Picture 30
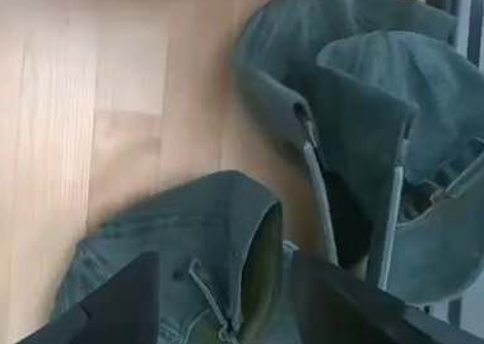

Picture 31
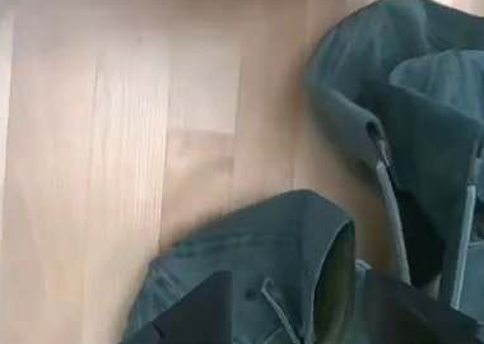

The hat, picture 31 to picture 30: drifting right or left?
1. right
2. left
2
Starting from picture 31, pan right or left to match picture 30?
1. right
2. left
1
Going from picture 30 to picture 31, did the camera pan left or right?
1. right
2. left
2
